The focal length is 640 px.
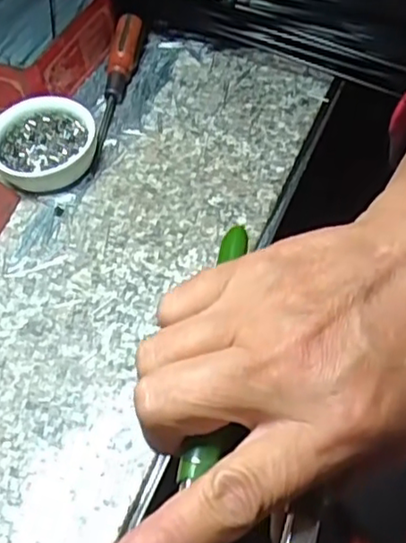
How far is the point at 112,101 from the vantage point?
0.489 m

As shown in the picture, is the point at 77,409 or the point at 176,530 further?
the point at 77,409

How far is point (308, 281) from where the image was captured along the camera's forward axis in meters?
0.202

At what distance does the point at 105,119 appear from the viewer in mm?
481

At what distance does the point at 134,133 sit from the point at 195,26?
116 millimetres

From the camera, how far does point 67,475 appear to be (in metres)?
0.325

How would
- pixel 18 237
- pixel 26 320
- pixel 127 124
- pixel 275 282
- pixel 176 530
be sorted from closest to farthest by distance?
1. pixel 176 530
2. pixel 275 282
3. pixel 26 320
4. pixel 18 237
5. pixel 127 124

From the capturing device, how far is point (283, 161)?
447mm

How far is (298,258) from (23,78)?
0.323 metres

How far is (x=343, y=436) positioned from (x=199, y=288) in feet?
0.221

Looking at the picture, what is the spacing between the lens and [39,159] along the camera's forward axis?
45.2 cm

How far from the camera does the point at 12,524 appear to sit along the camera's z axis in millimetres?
311

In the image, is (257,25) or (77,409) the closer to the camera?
(77,409)

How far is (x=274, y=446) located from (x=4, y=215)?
308 mm

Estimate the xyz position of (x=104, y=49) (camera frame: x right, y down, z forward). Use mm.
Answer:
(-78, -174, 518)

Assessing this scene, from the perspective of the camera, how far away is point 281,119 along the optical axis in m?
0.473

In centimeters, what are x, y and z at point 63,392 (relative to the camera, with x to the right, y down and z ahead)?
(-7.7, 6.7, 35.3)

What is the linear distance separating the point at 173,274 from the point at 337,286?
0.207 m

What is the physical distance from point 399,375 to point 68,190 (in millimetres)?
307

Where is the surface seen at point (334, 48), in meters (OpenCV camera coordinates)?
(0.098, -0.165, 0.487)

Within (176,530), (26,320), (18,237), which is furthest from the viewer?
(18,237)

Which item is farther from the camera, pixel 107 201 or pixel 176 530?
pixel 107 201

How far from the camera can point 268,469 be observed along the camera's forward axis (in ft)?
0.587
